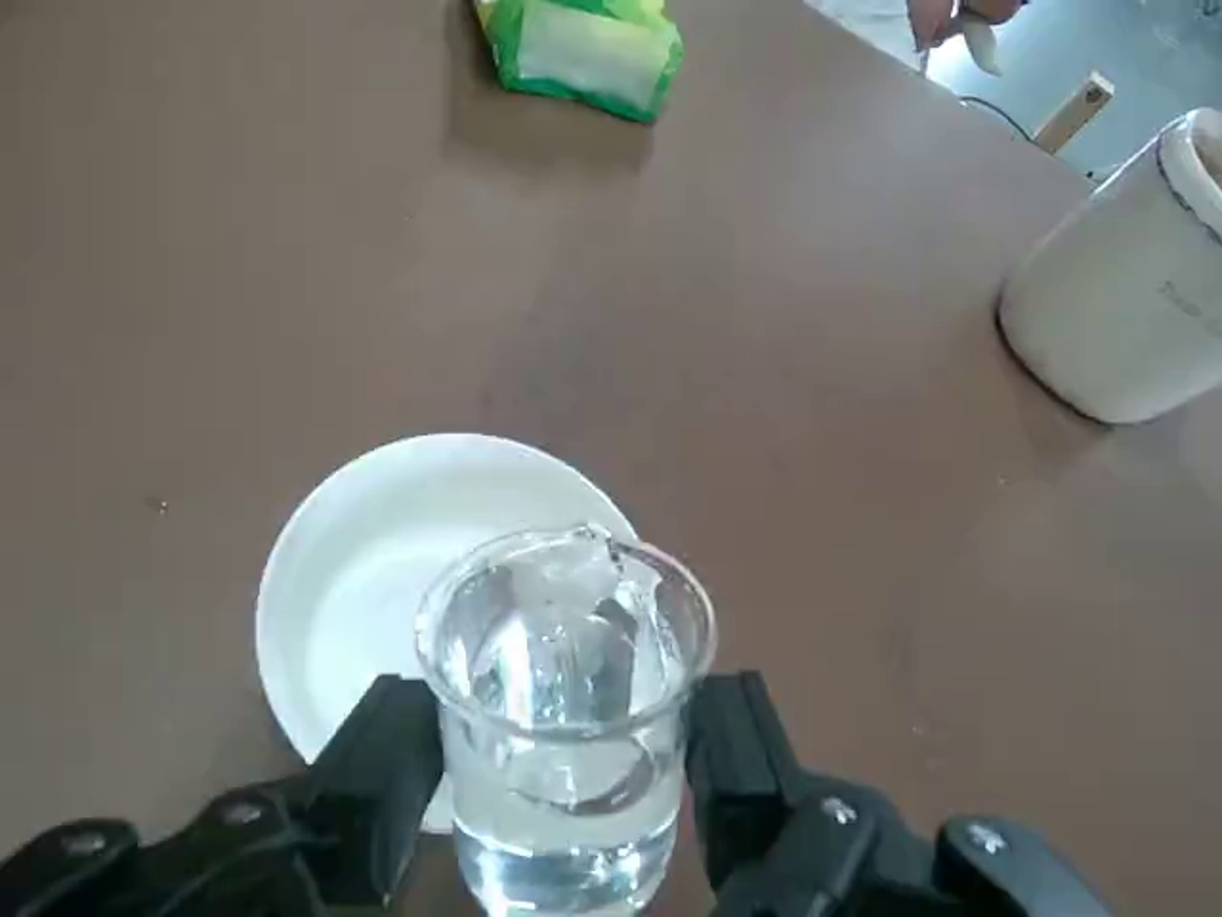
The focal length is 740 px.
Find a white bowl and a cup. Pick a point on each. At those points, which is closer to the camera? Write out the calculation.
White bowl: at (354, 562), depth: about 24.2 cm
Cup: at (554, 841), depth: about 13.0 cm
Comparison: 13.0 < 24.2
Closer to the camera: cup
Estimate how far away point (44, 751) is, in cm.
20.1
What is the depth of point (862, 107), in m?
0.568
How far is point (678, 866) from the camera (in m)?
0.249
